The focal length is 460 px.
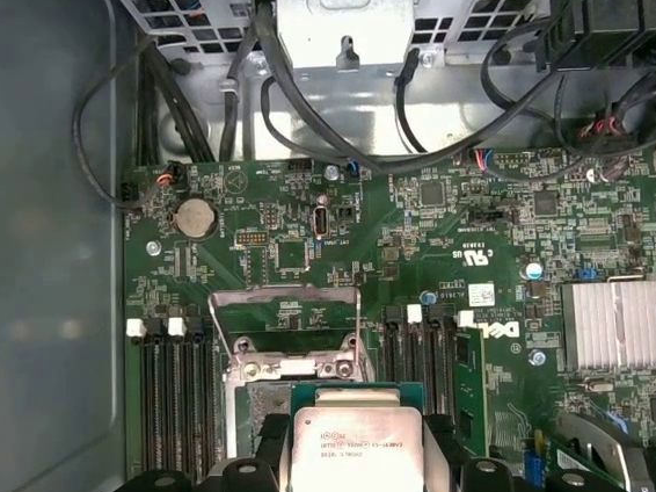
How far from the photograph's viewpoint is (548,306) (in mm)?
231

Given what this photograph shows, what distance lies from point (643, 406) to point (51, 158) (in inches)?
11.73

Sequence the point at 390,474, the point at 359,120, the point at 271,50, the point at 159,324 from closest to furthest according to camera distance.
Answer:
the point at 390,474 → the point at 271,50 → the point at 159,324 → the point at 359,120

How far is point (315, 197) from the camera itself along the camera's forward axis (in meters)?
0.24

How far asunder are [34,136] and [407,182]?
0.17m

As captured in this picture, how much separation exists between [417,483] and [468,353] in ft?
0.26

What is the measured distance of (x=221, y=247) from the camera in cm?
23.9

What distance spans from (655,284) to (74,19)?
0.994 ft

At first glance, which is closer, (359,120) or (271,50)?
(271,50)

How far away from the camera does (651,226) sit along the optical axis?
234mm

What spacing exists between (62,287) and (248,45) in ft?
0.49

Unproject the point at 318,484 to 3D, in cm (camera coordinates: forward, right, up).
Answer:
(14.7, -0.3, -7.7)

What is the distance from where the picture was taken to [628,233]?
23.3 centimetres

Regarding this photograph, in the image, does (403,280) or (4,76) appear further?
(403,280)

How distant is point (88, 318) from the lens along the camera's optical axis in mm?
209

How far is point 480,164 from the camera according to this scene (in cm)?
22.2

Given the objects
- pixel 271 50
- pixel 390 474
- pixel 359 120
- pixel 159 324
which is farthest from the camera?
pixel 359 120

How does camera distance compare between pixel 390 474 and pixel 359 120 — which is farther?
pixel 359 120

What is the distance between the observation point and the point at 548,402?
228 mm

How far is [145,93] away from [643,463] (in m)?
0.29

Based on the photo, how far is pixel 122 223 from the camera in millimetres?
242

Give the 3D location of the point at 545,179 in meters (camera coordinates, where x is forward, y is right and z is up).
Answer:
(0.232, 0.110, 0.034)

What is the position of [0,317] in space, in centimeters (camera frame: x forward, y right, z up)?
(15.4, -11.1, -2.4)
